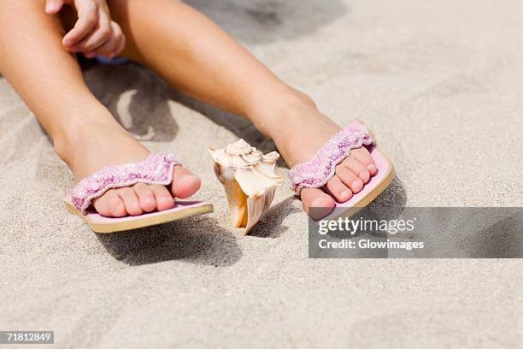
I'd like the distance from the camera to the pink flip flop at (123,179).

26.5 in

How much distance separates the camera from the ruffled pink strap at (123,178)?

26.5 in

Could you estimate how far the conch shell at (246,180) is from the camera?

26.8 in

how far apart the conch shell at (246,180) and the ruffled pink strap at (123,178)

3.3 in

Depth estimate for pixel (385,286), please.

25.3 in

